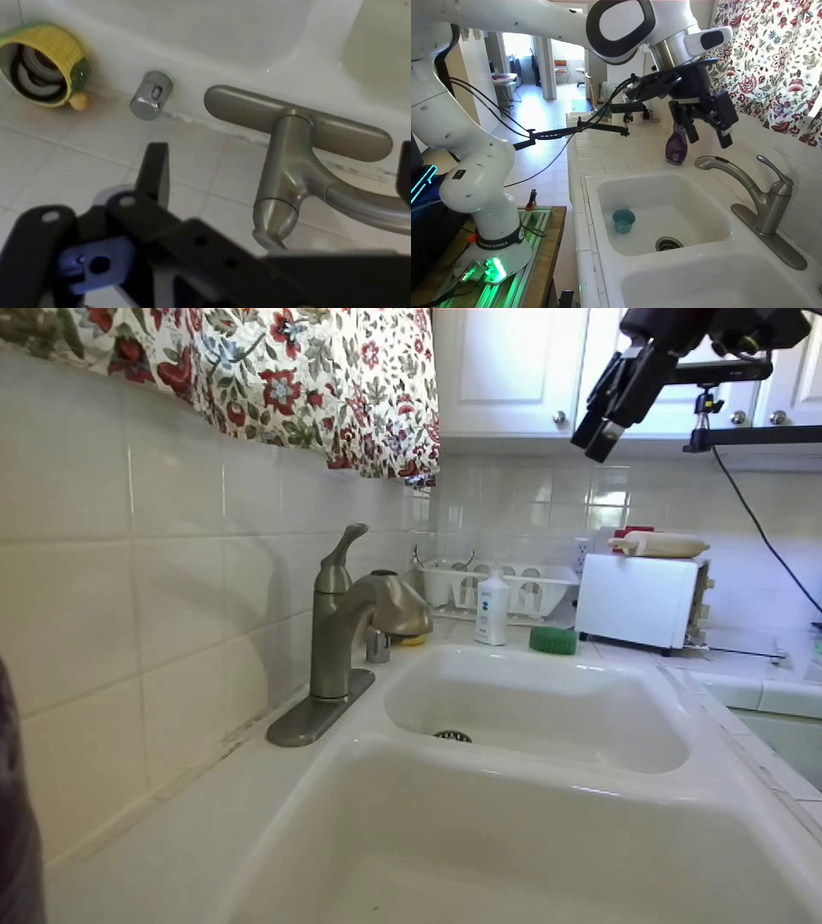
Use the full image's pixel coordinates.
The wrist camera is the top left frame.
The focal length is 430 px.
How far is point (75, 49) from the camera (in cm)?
58.5
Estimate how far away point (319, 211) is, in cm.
55.6
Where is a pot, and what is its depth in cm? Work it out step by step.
Position in the image: (56, 44)
Opposite edges: (29, 100), (36, 22)
Size in pixels = √((36 − 29)² + (100 − 22)²) = 78 px
Actual size ≈ 10.8 cm
Distance = focal length × actual size ÷ size in pixels = 430 × 10.8 ÷ 78 = 59.5 cm
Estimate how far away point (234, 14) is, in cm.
55.4
